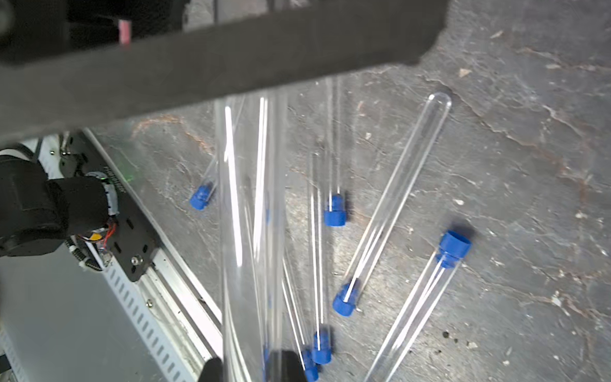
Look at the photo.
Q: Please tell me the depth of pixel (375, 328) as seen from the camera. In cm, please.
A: Estimated at 27.8 cm.
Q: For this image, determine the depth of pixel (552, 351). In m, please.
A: Maybe 0.235 m.
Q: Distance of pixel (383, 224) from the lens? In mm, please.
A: 267 mm.
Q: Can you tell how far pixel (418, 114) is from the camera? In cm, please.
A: The depth is 25.0 cm.
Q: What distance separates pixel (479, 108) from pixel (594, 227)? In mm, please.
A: Estimated: 85 mm.
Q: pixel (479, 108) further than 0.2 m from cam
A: Yes
